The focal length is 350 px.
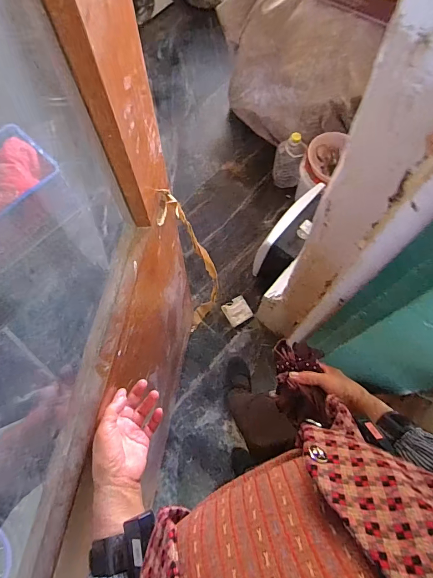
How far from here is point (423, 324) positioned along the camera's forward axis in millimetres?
647

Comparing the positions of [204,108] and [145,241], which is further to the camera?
[204,108]

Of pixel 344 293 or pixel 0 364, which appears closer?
pixel 344 293

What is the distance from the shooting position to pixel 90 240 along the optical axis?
151.4 centimetres

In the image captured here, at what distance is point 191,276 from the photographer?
1482mm

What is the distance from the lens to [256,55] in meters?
1.497

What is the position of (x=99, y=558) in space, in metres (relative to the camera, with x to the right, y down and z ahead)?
(-0.129, 0.297, 0.391)

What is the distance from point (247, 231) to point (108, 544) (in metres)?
1.349

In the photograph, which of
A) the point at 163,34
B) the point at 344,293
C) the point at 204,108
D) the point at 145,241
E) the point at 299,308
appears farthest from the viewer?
the point at 163,34

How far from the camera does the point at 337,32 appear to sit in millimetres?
1232

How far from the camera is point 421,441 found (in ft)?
1.461

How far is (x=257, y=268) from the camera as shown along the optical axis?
1.441 metres

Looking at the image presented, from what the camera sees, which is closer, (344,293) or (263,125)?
(344,293)

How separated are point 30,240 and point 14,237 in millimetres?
56

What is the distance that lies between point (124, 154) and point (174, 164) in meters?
1.333

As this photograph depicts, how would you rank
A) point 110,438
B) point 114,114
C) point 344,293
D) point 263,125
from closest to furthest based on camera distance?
point 114,114 < point 110,438 < point 344,293 < point 263,125

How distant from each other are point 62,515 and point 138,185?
438 mm

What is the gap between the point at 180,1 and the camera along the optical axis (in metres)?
1.911

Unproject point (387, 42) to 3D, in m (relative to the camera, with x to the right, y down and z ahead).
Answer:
(0.181, -0.261, 0.376)

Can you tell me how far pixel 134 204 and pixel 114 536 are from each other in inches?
16.52

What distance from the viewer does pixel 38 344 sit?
144.3cm

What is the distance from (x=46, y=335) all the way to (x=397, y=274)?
135.2 centimetres

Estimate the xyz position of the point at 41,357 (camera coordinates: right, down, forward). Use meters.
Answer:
(-0.718, 0.280, 1.451)
